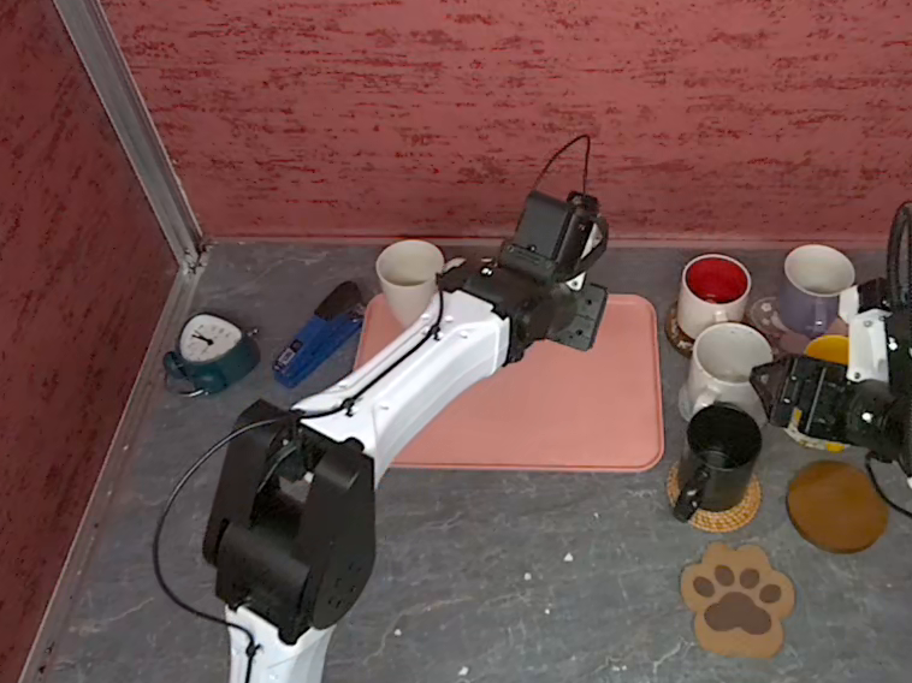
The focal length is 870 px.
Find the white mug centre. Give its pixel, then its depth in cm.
(724, 355), 103.3 cm
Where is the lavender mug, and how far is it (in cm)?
(816, 274), 113.6 cm
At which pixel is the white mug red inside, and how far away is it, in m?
(714, 287), 1.087 m
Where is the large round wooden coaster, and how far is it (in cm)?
(836, 506), 97.8 cm
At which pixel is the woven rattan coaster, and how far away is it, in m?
(732, 518), 0.972 m
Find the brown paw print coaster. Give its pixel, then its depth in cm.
(740, 600), 91.2 cm
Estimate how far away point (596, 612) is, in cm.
90.4
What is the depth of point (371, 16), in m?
0.990
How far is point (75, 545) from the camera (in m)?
1.006
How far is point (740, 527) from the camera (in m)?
0.962
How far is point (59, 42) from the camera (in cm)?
97.4
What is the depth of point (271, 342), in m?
1.129
